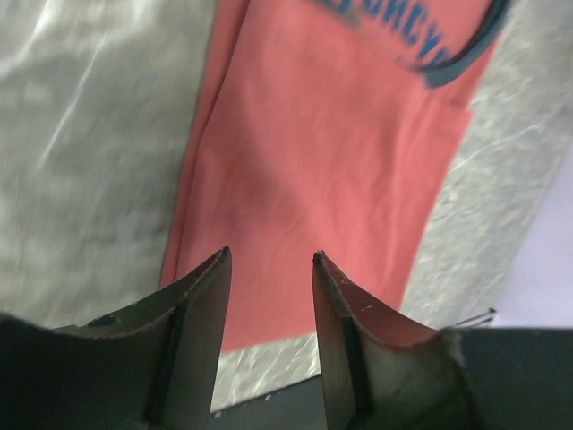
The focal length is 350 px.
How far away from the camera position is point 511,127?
1.371ft

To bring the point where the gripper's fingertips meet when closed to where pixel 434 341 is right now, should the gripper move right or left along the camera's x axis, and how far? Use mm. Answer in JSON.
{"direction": "right", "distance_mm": 22}

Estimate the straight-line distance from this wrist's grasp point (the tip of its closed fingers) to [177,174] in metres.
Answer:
0.07

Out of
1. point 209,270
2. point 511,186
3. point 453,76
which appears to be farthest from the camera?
point 511,186

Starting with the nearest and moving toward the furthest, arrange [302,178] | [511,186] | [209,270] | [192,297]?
[192,297] → [209,270] → [302,178] → [511,186]

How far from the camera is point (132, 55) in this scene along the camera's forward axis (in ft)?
0.50

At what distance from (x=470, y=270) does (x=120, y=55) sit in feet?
1.75

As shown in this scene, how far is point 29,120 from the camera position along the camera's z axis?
0.14 metres

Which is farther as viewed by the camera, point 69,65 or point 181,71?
point 181,71

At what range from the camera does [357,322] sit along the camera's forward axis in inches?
2.98

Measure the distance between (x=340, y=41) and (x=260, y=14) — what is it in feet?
0.19

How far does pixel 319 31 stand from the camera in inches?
7.90

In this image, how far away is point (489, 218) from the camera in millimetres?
489

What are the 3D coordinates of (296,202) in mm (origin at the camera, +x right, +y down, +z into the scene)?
(8, -10, 238)

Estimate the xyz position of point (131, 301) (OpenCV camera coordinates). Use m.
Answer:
(-0.088, 0.048, 0.199)

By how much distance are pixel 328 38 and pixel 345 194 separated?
0.11 meters

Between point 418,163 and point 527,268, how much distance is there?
0.51 meters

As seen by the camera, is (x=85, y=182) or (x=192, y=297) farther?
(x=85, y=182)

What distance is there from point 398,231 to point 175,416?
0.926 feet

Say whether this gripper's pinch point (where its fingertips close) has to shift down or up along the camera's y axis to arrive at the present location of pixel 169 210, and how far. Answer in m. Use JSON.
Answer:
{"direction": "up", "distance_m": 0.021}

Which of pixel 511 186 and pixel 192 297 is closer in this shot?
pixel 192 297

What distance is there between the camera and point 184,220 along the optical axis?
0.640ft

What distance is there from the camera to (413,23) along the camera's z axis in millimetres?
247

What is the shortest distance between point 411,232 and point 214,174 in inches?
8.55

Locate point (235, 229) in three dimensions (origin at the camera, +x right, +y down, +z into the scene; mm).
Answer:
(-31, 8, 214)

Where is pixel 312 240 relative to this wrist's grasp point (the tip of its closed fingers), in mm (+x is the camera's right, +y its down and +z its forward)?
(27, 0, 113)

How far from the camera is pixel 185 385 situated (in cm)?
8.6
